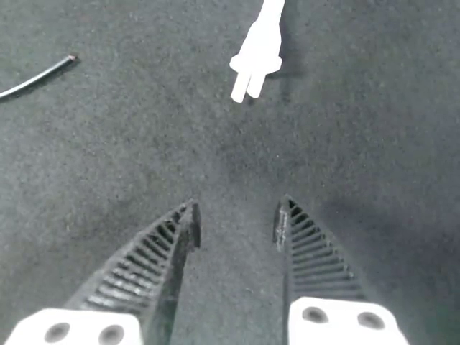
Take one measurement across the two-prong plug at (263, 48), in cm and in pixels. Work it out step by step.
Actual size ≈ 4.1 cm
Edges: (234, 101), (280, 20)
Size in pixels = √((280 - 234)² + (101 - 20)²) = 93 px
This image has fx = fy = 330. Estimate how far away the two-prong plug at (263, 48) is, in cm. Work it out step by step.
Distance = focal length × actual size / size in pixels = 330 × 4.1 / 93 = 14.5 cm
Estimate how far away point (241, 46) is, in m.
0.152
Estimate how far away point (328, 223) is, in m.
0.144
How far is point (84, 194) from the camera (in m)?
0.164
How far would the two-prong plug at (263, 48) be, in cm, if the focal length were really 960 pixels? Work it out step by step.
Distance = focal length × actual size / size in pixels = 960 × 4.1 / 93 = 42.3 cm
